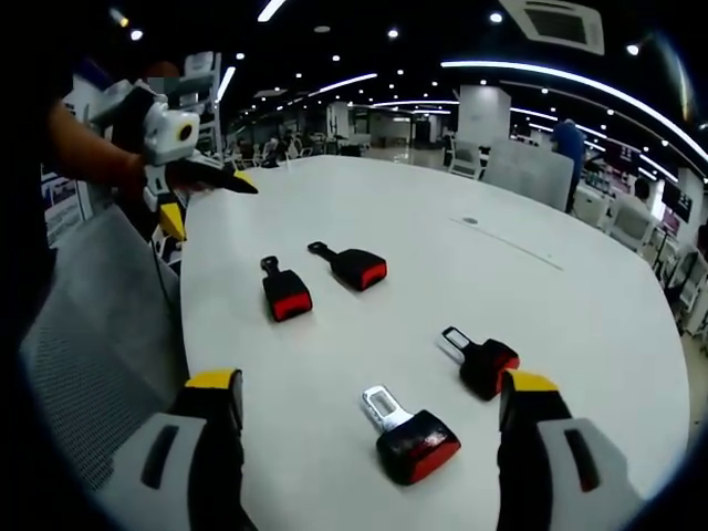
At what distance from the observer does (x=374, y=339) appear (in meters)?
0.23

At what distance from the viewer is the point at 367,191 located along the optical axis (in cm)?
70.7

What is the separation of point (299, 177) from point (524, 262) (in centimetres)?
92.2

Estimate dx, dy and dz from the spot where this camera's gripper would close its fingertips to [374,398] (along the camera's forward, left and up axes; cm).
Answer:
(4.6, -0.6, -4.3)

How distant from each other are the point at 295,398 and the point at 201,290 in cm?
23.6

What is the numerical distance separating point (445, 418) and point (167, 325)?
1.117ft

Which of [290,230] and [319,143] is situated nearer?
[290,230]

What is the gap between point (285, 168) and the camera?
1.23m

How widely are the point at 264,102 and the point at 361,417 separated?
258.84 inches

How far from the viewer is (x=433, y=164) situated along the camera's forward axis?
4.46 meters

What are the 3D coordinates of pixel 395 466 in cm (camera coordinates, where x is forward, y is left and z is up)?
(11.5, -2.2, -13.0)

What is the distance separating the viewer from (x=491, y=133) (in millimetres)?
3436

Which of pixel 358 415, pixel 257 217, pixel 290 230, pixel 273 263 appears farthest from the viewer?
pixel 257 217

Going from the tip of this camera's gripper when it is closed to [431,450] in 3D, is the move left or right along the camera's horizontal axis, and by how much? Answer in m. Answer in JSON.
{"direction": "right", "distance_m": 0.042}

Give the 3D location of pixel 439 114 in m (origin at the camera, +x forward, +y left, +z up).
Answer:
(4.434, -1.853, 3.738)

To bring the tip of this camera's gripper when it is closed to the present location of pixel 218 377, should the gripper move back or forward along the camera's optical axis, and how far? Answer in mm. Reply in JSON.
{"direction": "back", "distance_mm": 40}

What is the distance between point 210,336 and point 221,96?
604.3 centimetres

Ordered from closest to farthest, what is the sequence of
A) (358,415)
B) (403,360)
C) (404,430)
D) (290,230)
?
(404,430) < (358,415) < (403,360) < (290,230)

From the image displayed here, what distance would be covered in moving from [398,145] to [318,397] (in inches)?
238.82

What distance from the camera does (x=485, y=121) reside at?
11.183 ft

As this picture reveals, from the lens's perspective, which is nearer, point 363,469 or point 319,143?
point 363,469

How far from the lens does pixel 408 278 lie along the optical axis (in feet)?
1.05

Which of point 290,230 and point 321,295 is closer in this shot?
point 321,295

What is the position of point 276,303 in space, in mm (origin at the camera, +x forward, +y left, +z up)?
(238, 92, -35)

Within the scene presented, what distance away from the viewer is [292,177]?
38.26 inches

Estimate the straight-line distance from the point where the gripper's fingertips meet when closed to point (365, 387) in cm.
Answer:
7.1

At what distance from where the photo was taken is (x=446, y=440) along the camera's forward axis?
119 mm
